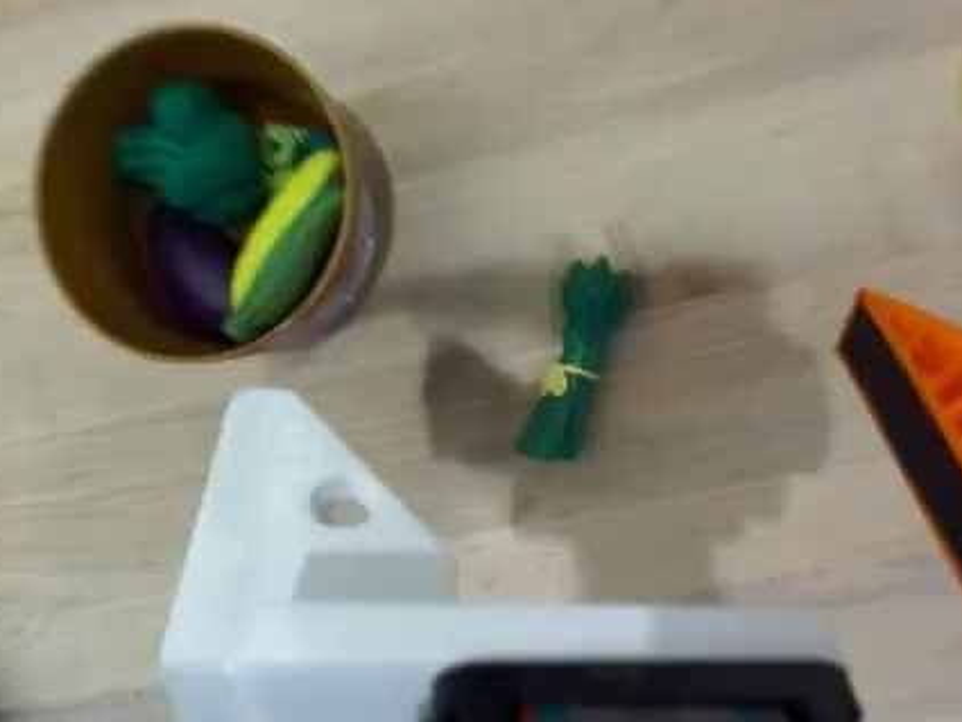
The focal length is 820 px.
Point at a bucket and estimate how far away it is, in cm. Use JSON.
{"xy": [211, 188], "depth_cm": 37.6}
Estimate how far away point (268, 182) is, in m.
0.397
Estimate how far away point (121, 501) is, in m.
0.435
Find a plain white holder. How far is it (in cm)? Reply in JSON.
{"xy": [286, 566], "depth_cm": 11.9}
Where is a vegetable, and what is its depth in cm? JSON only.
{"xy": [573, 363], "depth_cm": 39.6}
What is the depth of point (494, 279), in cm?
42.7
